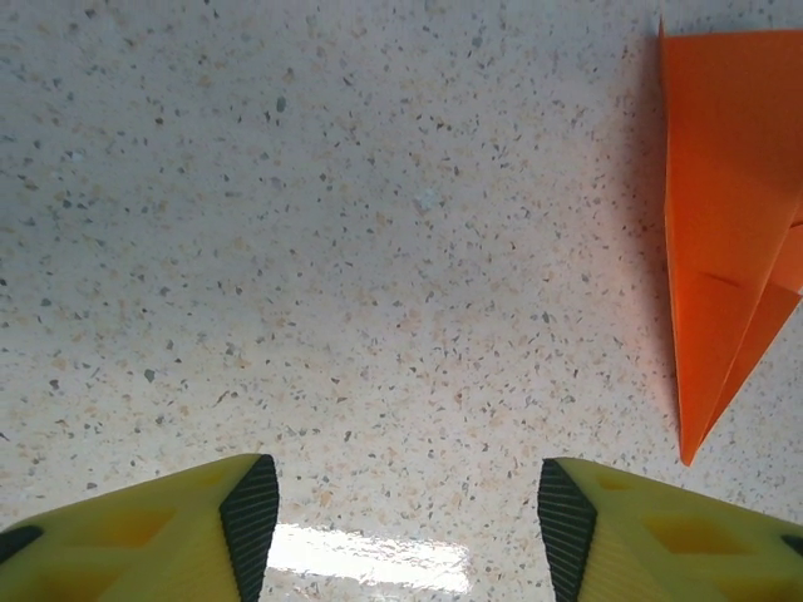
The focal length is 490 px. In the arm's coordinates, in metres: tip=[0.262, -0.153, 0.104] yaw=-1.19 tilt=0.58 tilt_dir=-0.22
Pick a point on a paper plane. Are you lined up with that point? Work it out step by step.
Paper plane: at (728, 213)
Going straight down, the gripper lands at: (321, 390)
Error right in the picture: about 0.175 m
Error up in the picture: about 0.071 m
Picture right, in the arm's axes = (cos(yaw), sin(yaw)) = (cos(-1.19), sin(-1.19)) = (0.372, -0.928)
Picture up, in the arm's axes = (-sin(yaw), cos(yaw)) = (0.928, 0.372)
Move = error right * picture right + error up * picture up = 0.175 * (0.372, -0.928) + 0.071 * (0.928, 0.372) = (0.131, -0.136) m
Target = tip + move = (0.262, -0.153) + (0.131, -0.136) = (0.393, -0.289) m
Distance to move = sqrt(0.131^2 + (-0.136)^2) = 0.189 m
Lined up (within 0.02 m)? 0.189 >= 0.02, so no
